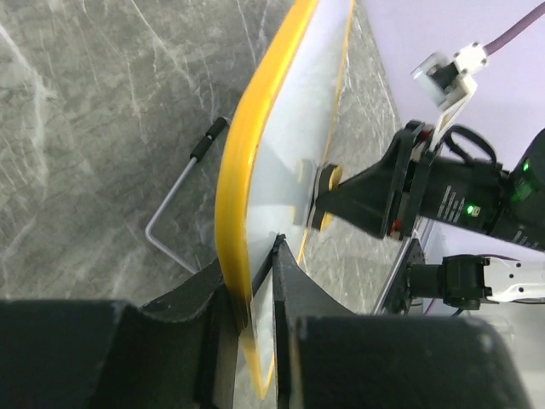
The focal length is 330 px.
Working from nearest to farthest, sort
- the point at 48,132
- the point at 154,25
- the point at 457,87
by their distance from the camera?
the point at 48,132 → the point at 457,87 → the point at 154,25

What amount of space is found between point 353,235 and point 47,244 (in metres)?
0.406

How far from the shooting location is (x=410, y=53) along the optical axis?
697mm

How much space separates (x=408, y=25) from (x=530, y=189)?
593mm

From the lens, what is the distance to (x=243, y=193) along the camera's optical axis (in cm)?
7.7

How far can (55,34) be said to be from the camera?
23.2 centimetres

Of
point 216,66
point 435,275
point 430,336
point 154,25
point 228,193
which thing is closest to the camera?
point 430,336

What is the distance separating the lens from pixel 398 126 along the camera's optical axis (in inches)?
27.99

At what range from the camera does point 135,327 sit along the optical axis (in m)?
0.039

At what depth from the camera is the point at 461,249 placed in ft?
2.849

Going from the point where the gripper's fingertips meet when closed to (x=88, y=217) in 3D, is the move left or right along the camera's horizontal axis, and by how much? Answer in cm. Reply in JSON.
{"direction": "left", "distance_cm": 12.4}

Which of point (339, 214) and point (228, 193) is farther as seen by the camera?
point (339, 214)

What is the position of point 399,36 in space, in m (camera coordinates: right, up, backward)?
(0.269, 0.357, -0.691)

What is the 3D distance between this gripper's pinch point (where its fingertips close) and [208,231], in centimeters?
17.0

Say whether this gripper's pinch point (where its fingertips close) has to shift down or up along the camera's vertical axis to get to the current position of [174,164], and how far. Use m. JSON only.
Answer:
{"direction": "up", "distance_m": 0.055}

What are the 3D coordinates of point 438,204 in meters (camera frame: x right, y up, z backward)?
(0.140, 0.002, -0.278)

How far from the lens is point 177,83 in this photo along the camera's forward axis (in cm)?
30.4

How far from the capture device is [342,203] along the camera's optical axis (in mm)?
336

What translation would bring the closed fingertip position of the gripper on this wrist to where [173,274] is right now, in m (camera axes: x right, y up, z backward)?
(-0.076, -0.040, -0.130)

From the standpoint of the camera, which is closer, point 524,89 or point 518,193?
point 518,193

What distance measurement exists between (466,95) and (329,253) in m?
0.265

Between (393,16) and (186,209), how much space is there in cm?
64.0

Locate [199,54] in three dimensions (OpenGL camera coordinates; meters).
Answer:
(-0.071, 0.151, -0.327)

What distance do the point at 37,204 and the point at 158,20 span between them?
0.630ft

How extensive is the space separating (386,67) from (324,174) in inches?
19.36

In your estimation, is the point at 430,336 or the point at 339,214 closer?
the point at 430,336

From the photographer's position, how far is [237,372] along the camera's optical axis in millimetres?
319
